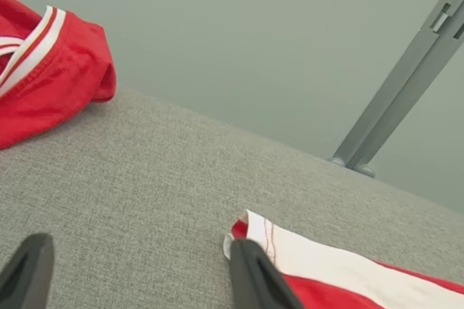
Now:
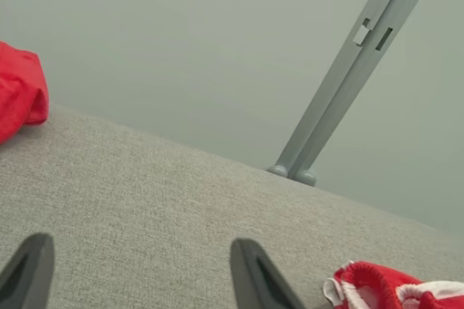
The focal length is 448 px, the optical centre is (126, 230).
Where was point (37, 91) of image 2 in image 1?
[108, 66]
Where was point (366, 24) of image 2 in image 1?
[445, 9]
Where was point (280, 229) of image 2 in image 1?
[358, 227]
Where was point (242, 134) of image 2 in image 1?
[299, 123]
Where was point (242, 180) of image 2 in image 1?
[314, 172]
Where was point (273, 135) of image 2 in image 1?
[333, 125]
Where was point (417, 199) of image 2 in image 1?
out of view
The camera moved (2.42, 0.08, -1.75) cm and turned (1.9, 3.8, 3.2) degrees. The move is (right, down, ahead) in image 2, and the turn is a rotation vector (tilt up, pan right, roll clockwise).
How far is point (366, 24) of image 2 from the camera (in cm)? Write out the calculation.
Match in image 1: (445, 9)
Lens distortion: too large to triangulate
Estimated depth: about 61.8 cm
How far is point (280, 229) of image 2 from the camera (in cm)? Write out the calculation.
Match in image 1: (358, 227)
Lens distortion: small
Corrected for the turn = (358, 227) rotated by (-1.9, -3.8, -3.2) degrees = (321, 230)
Disparity in x = 321 - 280 = 41 px
Pixels from centre = 321 - 126 = 195 px
Depth = (focal length * move right - pixels from centre * move ahead) / disparity = (448 * 2.42 - 195 * (-1.75)) / 41 = (1084.16 - (-341.25)) / 41 = 1425.41 / 41 = 34.8 cm
